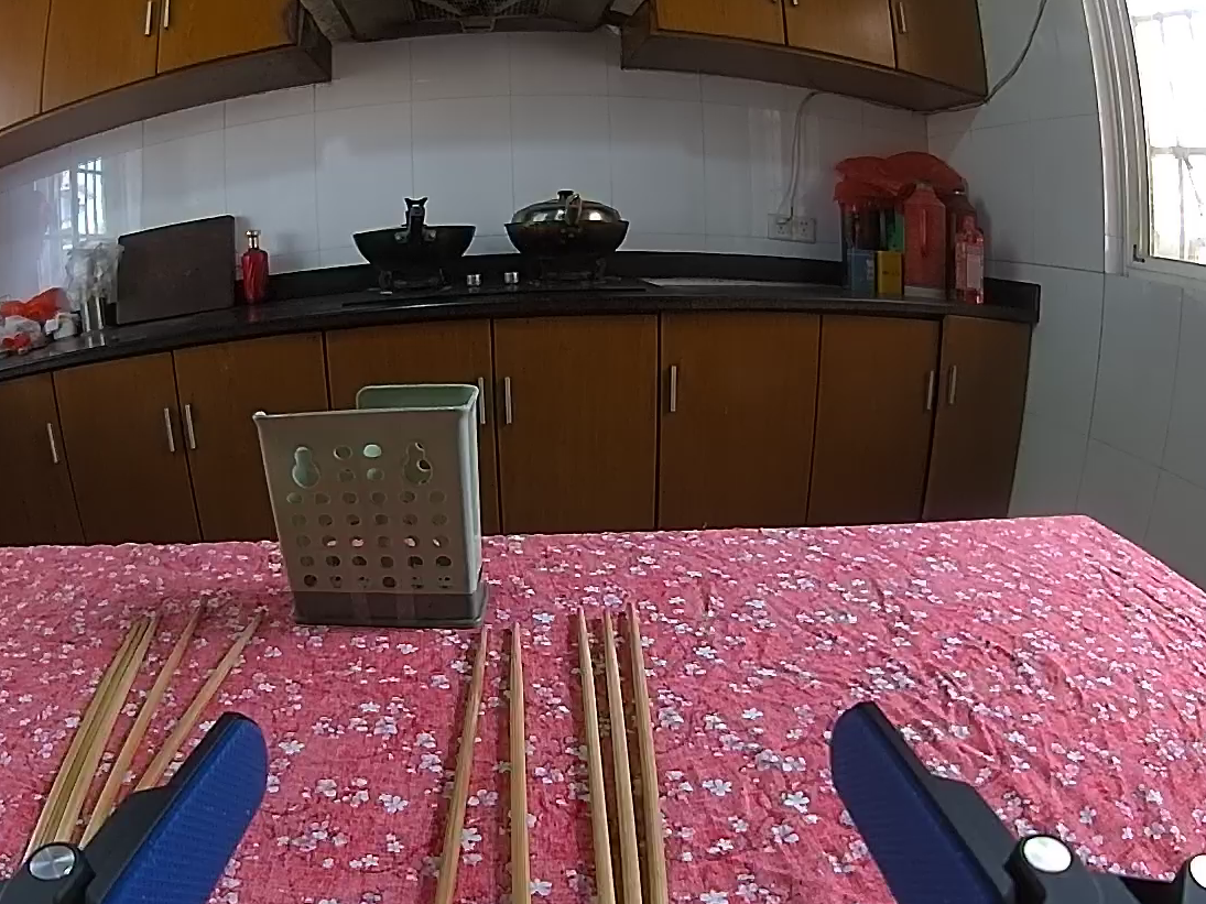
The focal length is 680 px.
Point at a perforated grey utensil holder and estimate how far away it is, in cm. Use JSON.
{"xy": [371, 487], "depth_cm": 40.0}
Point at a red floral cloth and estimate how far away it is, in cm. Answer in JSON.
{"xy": [1044, 661], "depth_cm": 35.6}
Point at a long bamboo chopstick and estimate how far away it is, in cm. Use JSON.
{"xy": [475, 696], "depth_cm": 35.6}
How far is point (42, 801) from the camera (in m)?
0.256
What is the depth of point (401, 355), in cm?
148.4
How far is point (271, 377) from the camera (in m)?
1.459
